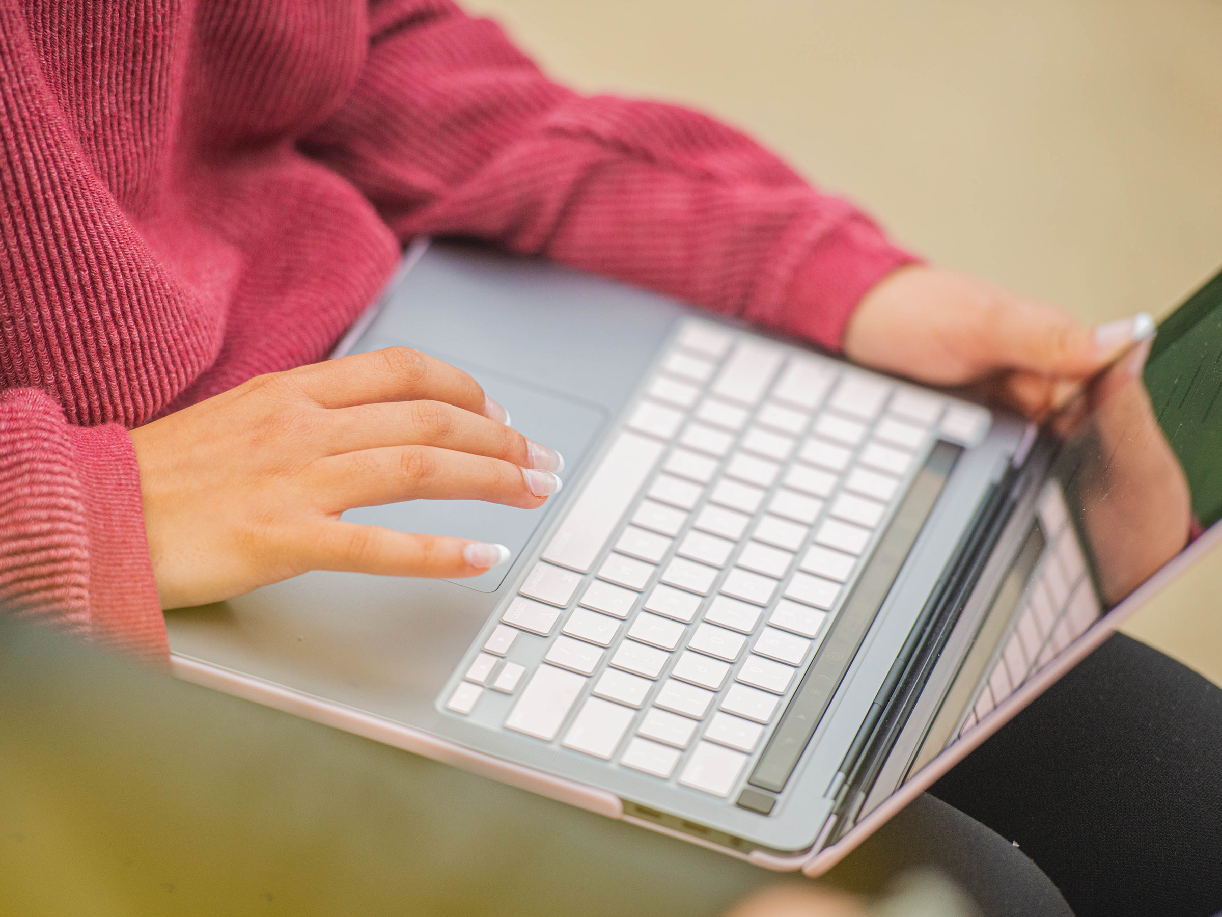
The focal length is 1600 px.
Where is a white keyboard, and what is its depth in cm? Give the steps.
Location: (706, 554)
Opposite edges: (553, 741), (860, 371)
Size in the image = √((860 − 553)² + (741 − 371)²) = 481 px
Actual size ≈ 17.1 cm
Distance from the camera = focal length × actual size ÷ size in the image = 1600 × 17.1 ÷ 481 = 56.9 cm
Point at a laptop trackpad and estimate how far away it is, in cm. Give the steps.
Location: (488, 516)
Opposite edges: (434, 533), (568, 399)
Size in the image = √((568 − 434)² + (533 − 399)²) = 190 px
Actual size ≈ 7.1 cm
Distance from the camera = focal length × actual size ÷ size in the image = 1600 × 7.1 ÷ 190 = 59.8 cm
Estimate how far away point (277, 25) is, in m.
0.607
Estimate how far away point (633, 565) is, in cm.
56.2
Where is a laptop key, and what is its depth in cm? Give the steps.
Location: (603, 502)
Opposite edges: (561, 565), (645, 438)
Size in the image = √((645 − 561)² + (565 − 438)²) = 152 px
Actual size ≈ 5.5 cm
Distance from the camera = focal length × actual size ÷ size in the image = 1600 × 5.5 ÷ 152 = 57.9 cm
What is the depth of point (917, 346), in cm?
63.8
